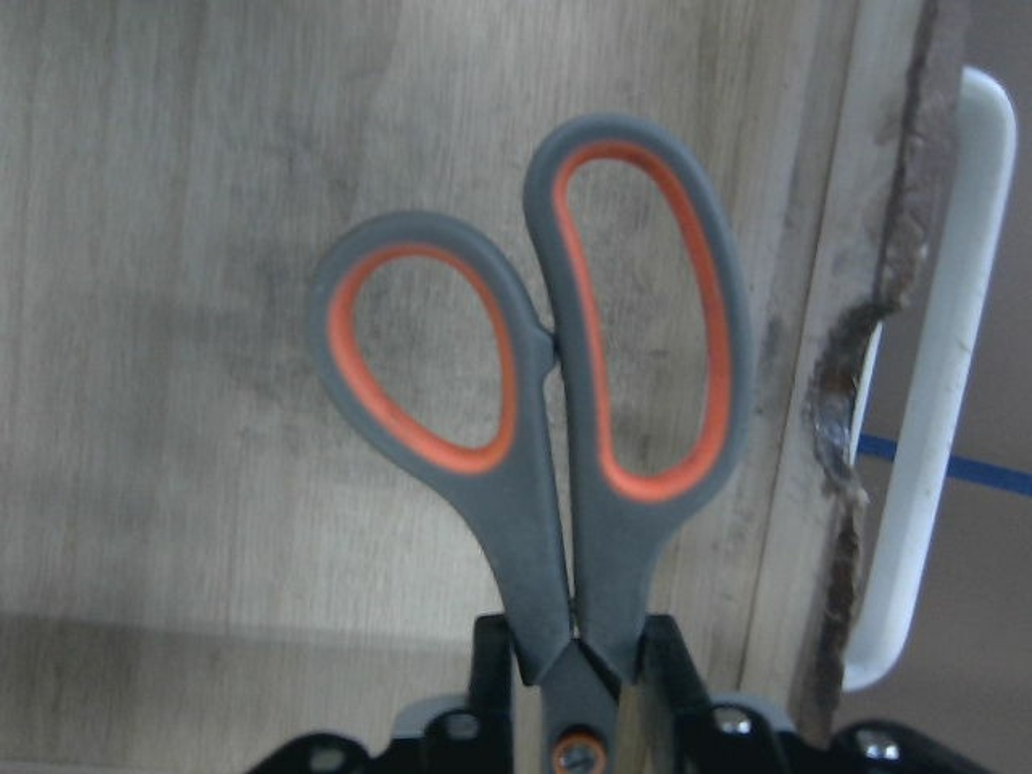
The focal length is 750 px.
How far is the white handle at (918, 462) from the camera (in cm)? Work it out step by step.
Physical size ≈ 16.0 cm
Endpoints: (874, 680), (996, 81)
Size in pixels = √((996 − 874)² + (680 − 81)²) = 611 px
Distance from the camera = focal length × physical size ÷ size in pixels = 750 × 16.0 ÷ 611 = 19.6 cm
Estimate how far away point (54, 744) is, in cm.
23.1
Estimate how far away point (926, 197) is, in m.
0.156
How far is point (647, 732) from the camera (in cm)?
14.6
